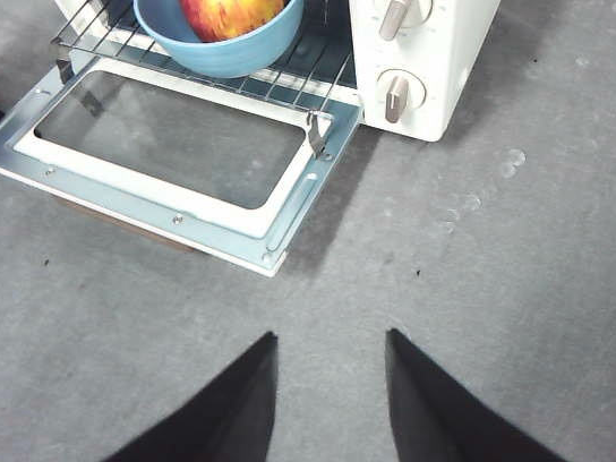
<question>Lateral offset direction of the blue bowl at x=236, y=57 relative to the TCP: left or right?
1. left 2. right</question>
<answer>1.</answer>
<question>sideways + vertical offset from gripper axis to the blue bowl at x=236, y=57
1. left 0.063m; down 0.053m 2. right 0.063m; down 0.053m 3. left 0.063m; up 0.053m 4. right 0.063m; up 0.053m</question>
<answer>3.</answer>
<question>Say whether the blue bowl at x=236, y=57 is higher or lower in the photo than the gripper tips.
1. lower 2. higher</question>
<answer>2.</answer>
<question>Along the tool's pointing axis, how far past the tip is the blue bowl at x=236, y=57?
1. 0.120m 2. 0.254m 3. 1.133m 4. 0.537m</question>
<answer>2.</answer>
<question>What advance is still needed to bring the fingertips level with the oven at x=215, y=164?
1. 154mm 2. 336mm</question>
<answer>2.</answer>
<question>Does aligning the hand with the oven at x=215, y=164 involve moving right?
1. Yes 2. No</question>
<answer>2.</answer>
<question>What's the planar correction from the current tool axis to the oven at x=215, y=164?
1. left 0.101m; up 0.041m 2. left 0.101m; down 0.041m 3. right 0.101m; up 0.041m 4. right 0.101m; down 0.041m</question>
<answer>2.</answer>
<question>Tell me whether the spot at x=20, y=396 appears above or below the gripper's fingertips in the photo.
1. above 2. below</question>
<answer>2.</answer>
